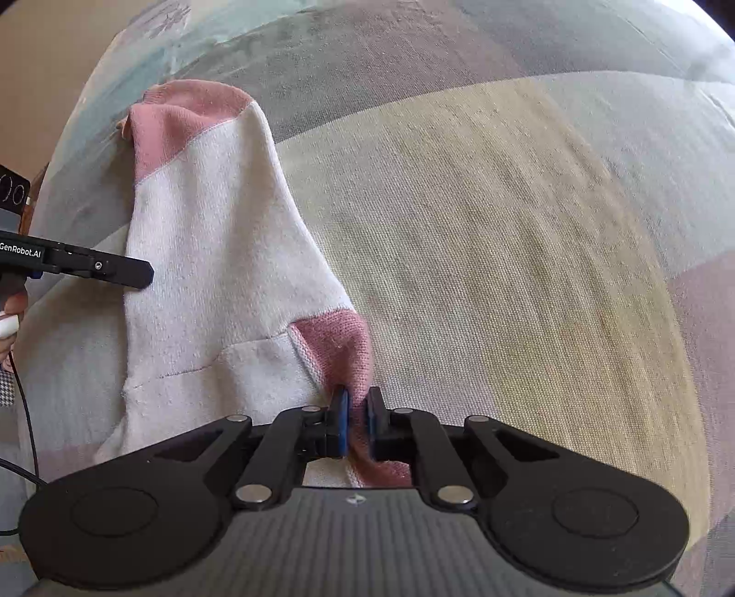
Which is nearer to us in this shot, the bedspread at (x=506, y=230) or the surface at (x=303, y=439)?
The surface at (x=303, y=439).
Depth reading at the surface at (x=307, y=273)? No need to be exact. Spell it out.
Eighteen centimetres.
Which is closer to where the photo was taken from, the surface at (x=216, y=80) or the surface at (x=101, y=322)?
The surface at (x=101, y=322).
Report the depth value at the surface at (x=507, y=375). No need to be exact. Spell it out.
Seventeen centimetres.
Distance of the surface at (x=384, y=64) from camera < 40 centimetres? Yes or no?
Yes.
Guess how far the surface at (x=637, y=307) is from the lens. No need to be exact. Spell it out.
Fifteen centimetres.
